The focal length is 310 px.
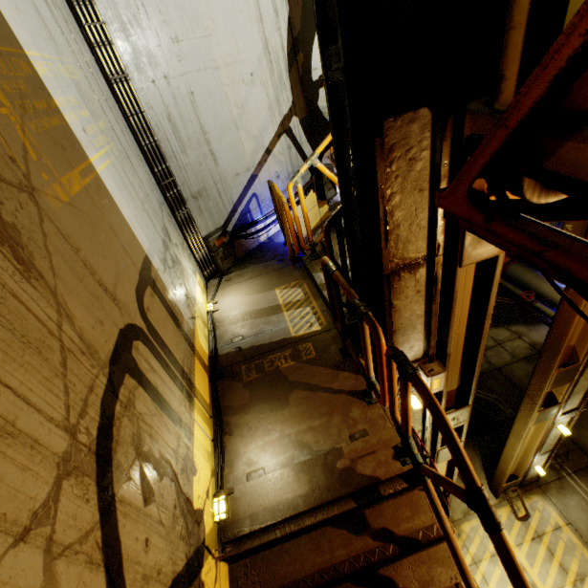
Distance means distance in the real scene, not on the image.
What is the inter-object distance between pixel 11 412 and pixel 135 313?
4.74ft

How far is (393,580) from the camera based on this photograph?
2.61m

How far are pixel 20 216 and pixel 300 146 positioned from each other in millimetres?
6453

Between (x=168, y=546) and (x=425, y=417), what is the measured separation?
3437mm

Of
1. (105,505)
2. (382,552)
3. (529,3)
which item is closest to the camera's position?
(529,3)

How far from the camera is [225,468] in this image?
3175 millimetres

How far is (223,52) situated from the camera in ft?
17.0

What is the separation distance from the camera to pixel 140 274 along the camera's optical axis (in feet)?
9.95

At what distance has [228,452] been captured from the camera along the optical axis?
3.29 meters

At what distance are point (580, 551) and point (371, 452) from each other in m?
7.14

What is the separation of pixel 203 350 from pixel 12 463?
3133 millimetres

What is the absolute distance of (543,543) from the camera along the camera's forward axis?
258 inches

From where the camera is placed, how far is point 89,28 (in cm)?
377

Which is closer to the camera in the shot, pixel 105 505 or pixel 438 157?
pixel 105 505

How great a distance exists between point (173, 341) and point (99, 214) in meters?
1.44

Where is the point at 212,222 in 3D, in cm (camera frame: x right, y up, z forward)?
(-158, 140, 591)

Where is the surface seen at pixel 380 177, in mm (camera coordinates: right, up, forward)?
(596, 811, 2123)

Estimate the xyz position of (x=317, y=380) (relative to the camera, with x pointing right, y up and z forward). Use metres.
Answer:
(0.29, -1.05, 3.75)

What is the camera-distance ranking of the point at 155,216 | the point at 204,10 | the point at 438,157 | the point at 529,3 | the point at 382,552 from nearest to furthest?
1. the point at 529,3
2. the point at 438,157
3. the point at 382,552
4. the point at 155,216
5. the point at 204,10

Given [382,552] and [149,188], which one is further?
[149,188]

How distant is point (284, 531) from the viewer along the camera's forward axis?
270 centimetres

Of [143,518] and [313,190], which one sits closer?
[143,518]

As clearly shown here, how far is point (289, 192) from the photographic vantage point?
4.69 m
